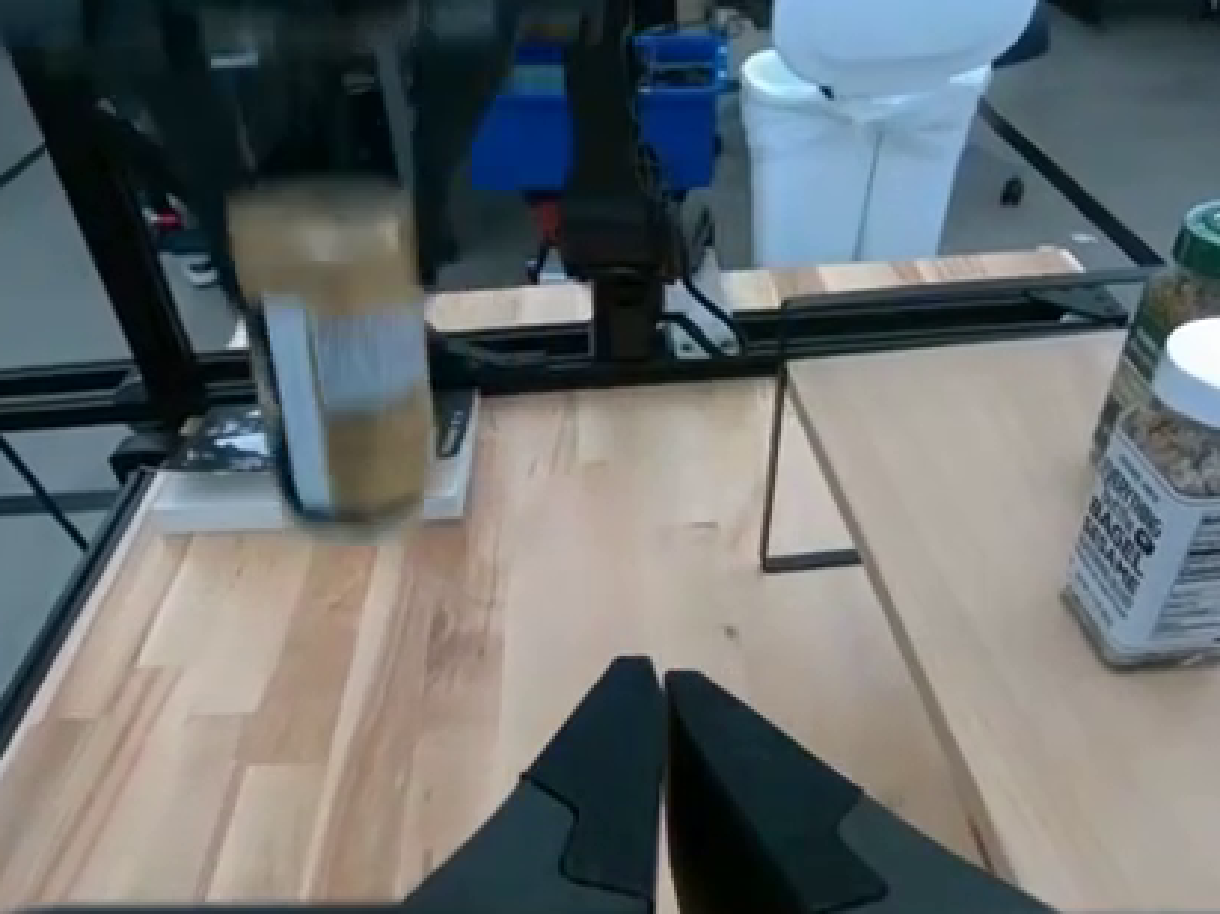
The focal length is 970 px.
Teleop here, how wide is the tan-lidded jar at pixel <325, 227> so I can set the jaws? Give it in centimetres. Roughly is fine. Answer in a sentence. The width across the tan-lidded jar at pixel <325, 227> works out to 5 cm.
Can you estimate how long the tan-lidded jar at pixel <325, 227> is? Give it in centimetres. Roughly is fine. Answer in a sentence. From one end to the other, the tan-lidded jar at pixel <325, 227> is roughly 11 cm.
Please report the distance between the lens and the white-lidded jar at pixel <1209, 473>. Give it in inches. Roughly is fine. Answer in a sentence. The white-lidded jar at pixel <1209, 473> appears at a camera distance of 11 in.
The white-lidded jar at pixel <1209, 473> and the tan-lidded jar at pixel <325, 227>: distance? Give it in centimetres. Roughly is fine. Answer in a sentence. Measured point to point, the white-lidded jar at pixel <1209, 473> and the tan-lidded jar at pixel <325, 227> are 26 cm apart.
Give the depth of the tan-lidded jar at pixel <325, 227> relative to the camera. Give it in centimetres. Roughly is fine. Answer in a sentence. The range from the camera to the tan-lidded jar at pixel <325, 227> is 29 cm.
